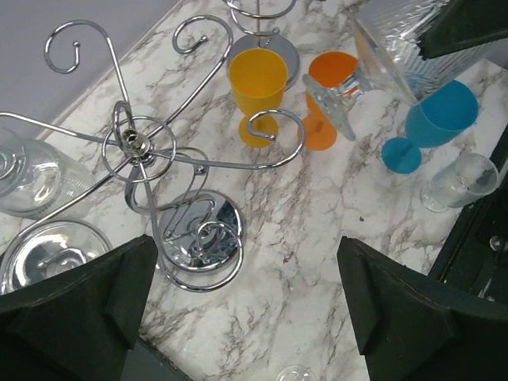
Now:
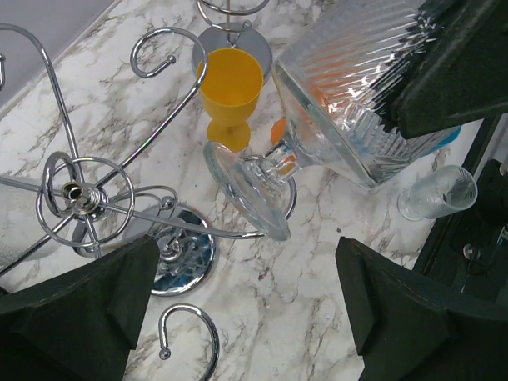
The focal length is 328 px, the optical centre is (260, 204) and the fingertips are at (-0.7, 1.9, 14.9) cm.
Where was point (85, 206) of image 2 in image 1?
[138, 150]
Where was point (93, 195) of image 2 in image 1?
[145, 143]
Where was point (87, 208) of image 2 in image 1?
[140, 152]
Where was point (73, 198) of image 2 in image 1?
[130, 141]
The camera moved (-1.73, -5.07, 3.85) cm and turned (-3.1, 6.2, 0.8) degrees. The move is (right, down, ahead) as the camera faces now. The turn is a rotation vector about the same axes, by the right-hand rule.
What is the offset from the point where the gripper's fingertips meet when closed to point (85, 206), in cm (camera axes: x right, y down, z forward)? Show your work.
Match in image 1: (138, 150)
Lens distortion: small
Without the rotation = (138, 150) rotated by (3.1, -6.2, -0.8) degrees = (93, 131)
Shift in y = 131 - 206 = -75 px
Pixels from centre = 131 - 204 = -73 px
Depth = (focal length * move down - pixels from centre * move ahead) / shift = (328 * (-5.07) - (-73) * 3.85) / (-75) = (-1662.96 - (-281.05)) / (-75) = -1381.91 / (-75) = 18.4 cm
Right of the camera ≈ -10.0 cm
Down from the camera ≈ 0.1 cm
Offset = (right, down, depth) - fingertips = (-10.0, 0.1, 18.4) - (-0.7, 1.9, 14.9) = (-9.3, -1.8, 3.5) cm
Would closing now pinch that exact spot? no
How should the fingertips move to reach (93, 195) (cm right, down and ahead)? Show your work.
Match in image 1: (145, 143)
Lens distortion: small
Without the rotation = (145, 143) rotated by (3.1, -6.2, -0.8) degrees = (101, 123)
Shift in y = 123 - 195 = -72 px
Pixels from centre = 123 - 204 = -81 px
Depth = (focal length * move down - pixels from centre * move ahead) / shift = (328 * (-5.07) - (-81) * 3.85) / (-72) = (-1662.96 - (-311.85)) / (-72) = -1351.11 / (-72) = 18.8 cm
Right of the camera = (x - centre x) * depth / focal length = (93 - 260) * 18.8 / 328 = -9.6 cm
Down from the camera = (y - centre y) * depth / focal length = (195 - 204) * 18.8 / 328 = -0.5 cm
Offset = (right, down, depth) - fingertips = (-9.6, -0.5, 18.8) - (-0.7, 1.9, 14.9) = (-8.9, -2.4, 3.9) cm
Would closing now pinch that exact spot? no
